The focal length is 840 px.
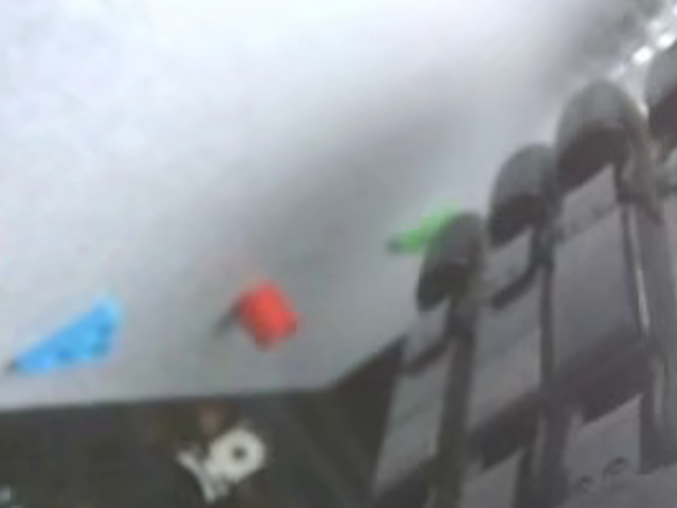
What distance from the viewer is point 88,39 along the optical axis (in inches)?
10.47

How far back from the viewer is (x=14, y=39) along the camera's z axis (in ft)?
0.82

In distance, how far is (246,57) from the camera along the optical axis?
319 mm

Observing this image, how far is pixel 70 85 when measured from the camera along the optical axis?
0.914 ft

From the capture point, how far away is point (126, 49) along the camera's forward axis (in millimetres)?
279

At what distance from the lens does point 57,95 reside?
280 mm

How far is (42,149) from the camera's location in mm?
299
